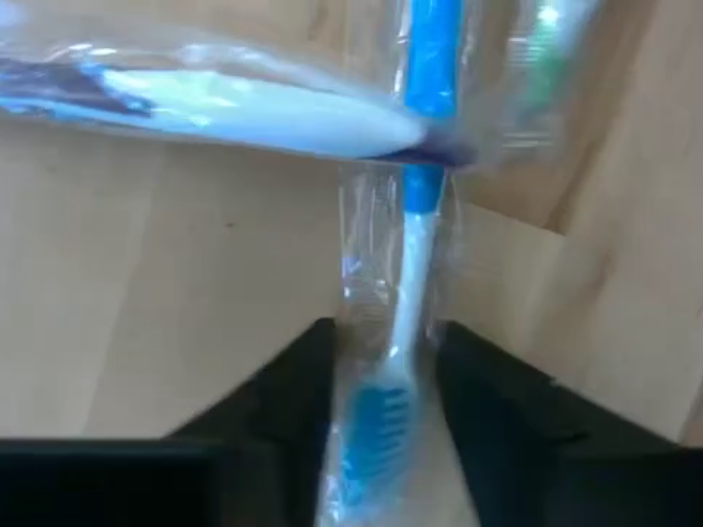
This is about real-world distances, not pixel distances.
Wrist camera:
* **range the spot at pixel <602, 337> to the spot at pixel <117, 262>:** 9.9 centimetres
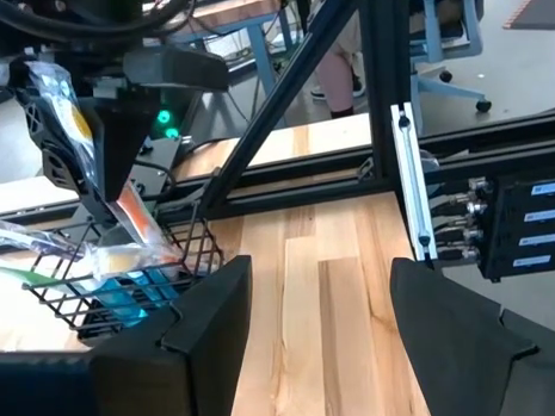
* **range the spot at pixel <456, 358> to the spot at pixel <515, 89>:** 237.8 centimetres
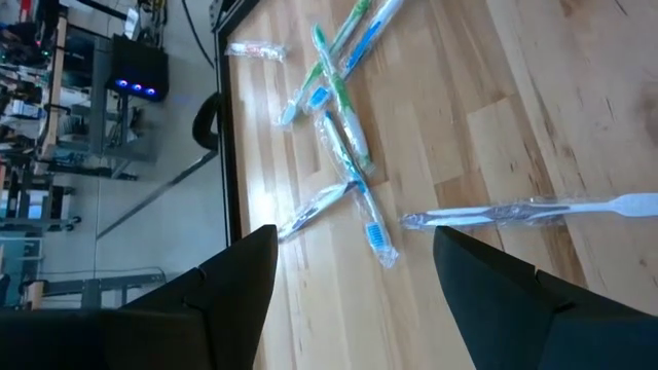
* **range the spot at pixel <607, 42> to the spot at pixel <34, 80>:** 396.0 centimetres
